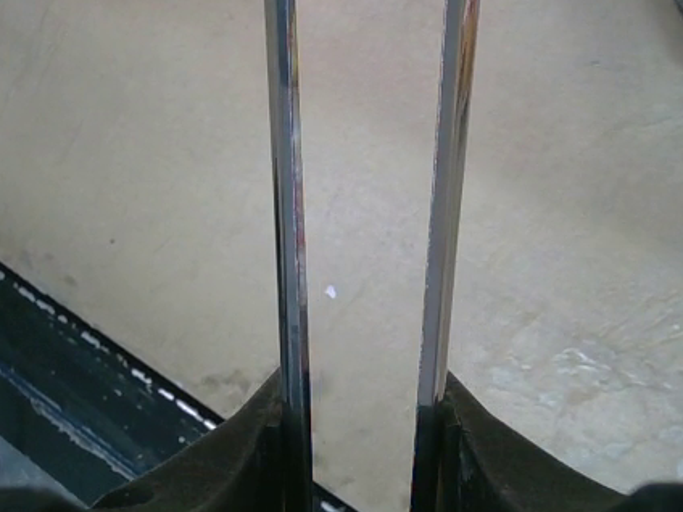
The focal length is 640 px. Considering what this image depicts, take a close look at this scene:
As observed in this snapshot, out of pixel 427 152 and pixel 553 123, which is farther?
pixel 427 152

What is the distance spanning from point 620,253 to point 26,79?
0.982 ft

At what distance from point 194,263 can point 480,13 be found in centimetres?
17.4

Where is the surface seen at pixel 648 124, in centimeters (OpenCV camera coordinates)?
(10.4, -4.5, 21.3)

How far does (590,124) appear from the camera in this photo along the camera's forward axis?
0.728 feet

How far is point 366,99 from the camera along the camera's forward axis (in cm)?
25.7

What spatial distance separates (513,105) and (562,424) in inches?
4.98

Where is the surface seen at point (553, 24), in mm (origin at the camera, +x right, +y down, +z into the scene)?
(73, -80, 221)

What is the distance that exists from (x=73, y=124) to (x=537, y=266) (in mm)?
239

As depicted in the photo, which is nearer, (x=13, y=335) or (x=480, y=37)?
(x=480, y=37)

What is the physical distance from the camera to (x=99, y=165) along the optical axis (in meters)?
0.329

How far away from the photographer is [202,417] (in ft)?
1.094

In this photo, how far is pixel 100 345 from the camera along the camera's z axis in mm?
356

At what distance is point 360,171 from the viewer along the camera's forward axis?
265 millimetres

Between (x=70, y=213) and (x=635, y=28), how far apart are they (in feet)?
0.926

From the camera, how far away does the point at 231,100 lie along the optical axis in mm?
286

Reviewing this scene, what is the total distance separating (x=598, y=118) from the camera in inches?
8.67

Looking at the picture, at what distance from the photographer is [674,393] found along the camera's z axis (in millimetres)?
226

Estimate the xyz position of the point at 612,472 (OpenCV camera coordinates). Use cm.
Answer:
(10.9, 8.7, 24.2)

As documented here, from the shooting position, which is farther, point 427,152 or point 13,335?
point 13,335

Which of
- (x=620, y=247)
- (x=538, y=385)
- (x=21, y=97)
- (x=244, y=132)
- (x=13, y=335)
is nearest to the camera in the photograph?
(x=620, y=247)

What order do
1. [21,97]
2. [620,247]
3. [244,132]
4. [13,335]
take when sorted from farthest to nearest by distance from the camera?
[13,335]
[21,97]
[244,132]
[620,247]

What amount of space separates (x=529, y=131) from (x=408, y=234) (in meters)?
0.062
